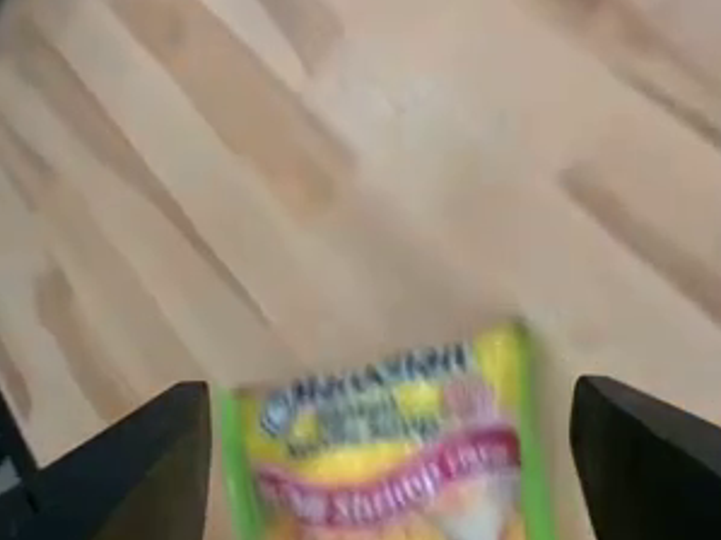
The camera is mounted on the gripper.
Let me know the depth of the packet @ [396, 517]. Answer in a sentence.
The distance between the lens and the packet @ [396, 517] is 26.2 cm.
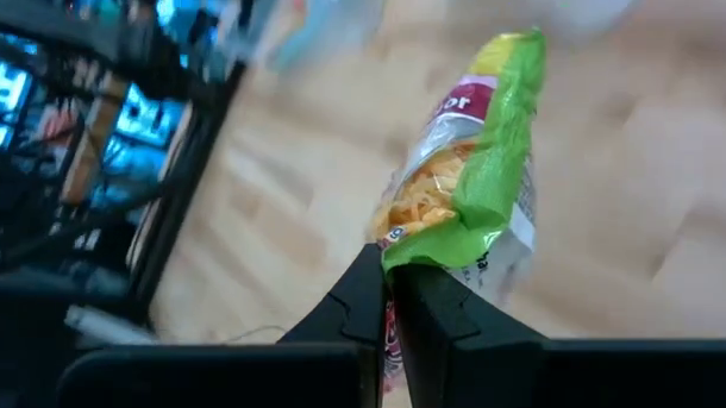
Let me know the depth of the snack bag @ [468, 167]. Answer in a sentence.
The distance between the lens and the snack bag @ [468, 167] is 9.5 cm.
